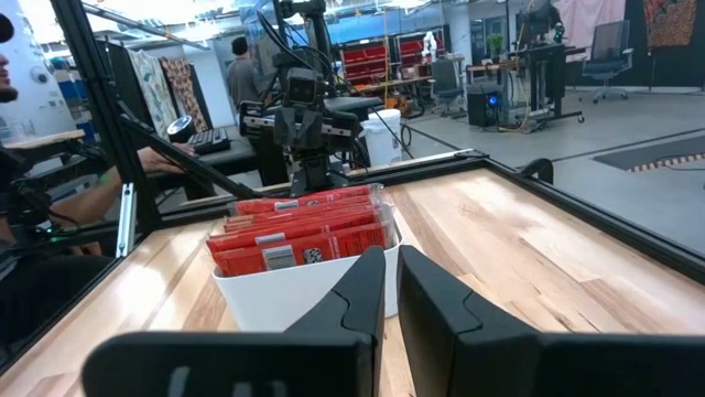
In this image, is the white basket @ x=270, y=297 less than 40 centimetres from the tips of the fingers? Answer: yes
